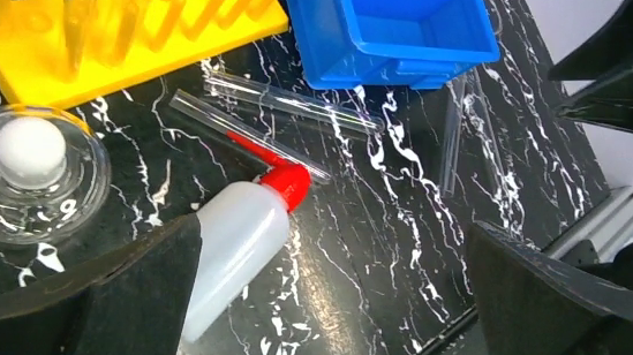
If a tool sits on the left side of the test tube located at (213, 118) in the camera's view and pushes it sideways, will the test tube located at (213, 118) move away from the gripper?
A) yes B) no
B
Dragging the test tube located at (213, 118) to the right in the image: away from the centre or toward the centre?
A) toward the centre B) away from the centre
A
